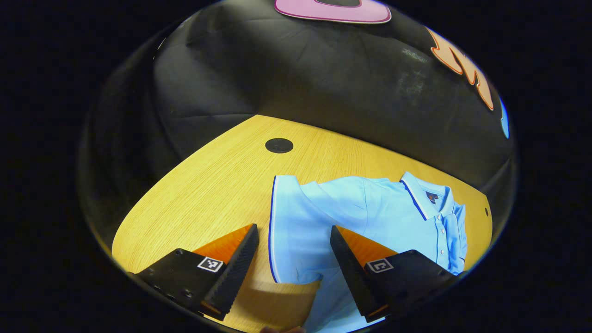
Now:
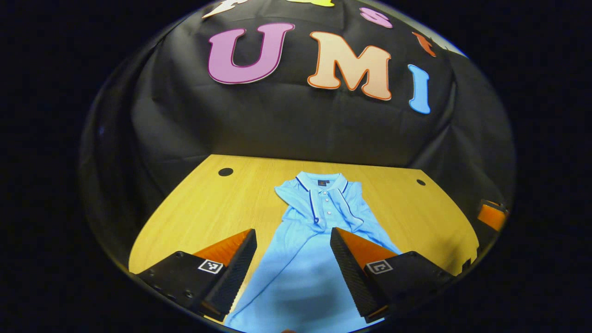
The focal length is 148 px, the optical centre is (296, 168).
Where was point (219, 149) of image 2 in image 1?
[272, 108]
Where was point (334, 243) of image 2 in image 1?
on the gripper
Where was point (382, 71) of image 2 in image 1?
out of view
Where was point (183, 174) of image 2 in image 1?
[210, 140]
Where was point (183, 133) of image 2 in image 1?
[219, 80]
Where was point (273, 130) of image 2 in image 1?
[378, 95]
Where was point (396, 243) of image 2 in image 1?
out of view
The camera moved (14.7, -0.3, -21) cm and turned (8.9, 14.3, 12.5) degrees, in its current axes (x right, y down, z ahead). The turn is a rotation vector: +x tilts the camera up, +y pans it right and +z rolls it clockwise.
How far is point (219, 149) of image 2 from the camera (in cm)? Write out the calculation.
Match in image 1: (272, 108)
Lens distortion: too large to triangulate
Depth ~ 54.4 cm
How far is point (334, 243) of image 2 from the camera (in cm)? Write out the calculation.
Match in image 1: it moves with the camera, so can't triangulate
Depth ~ 12.4 cm
